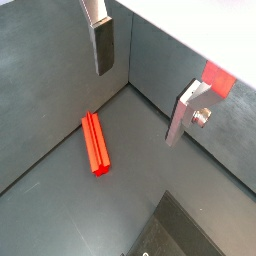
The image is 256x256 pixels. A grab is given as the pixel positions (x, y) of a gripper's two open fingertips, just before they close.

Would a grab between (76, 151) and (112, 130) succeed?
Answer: Yes

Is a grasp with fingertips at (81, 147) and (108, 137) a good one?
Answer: Yes

